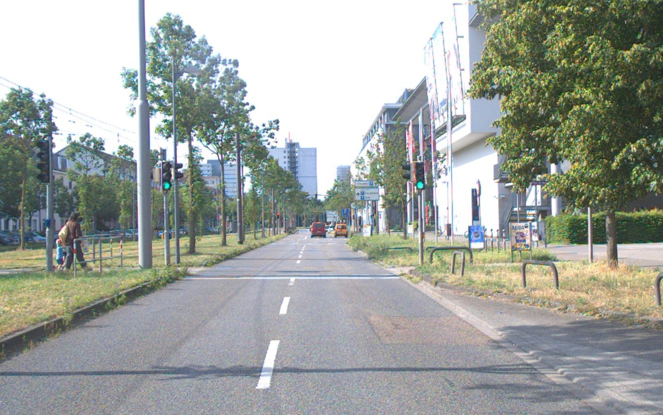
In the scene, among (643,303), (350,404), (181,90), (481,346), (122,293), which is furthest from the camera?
(181,90)

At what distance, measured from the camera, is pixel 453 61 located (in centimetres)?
7268

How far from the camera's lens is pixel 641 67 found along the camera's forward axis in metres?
12.6

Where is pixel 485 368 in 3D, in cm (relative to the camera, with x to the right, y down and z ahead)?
(162, 161, 873)

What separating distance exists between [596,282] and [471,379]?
30.8 feet

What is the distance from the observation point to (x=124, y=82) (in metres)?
33.4

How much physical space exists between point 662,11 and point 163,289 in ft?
37.8

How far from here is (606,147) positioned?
46.2 feet

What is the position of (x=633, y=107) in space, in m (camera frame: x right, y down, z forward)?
(4.93, -1.55, 13.52)

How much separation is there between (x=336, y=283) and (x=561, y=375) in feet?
40.9

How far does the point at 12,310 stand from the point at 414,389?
25.5 ft

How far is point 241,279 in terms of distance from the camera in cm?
2175

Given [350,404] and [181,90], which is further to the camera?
[181,90]

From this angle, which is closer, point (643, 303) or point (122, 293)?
point (643, 303)

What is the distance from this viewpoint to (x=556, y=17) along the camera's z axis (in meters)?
13.2

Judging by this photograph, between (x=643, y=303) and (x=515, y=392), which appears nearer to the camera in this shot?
(x=515, y=392)

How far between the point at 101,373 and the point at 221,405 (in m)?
2.03

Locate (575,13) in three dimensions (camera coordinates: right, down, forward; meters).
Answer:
(3.75, -2.84, 12.77)

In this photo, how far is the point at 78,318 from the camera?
12575 millimetres

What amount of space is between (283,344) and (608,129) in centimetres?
653

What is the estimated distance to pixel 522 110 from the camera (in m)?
18.6

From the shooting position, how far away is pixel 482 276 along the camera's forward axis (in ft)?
61.0

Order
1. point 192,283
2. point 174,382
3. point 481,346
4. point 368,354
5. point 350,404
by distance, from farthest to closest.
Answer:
1. point 192,283
2. point 481,346
3. point 368,354
4. point 174,382
5. point 350,404
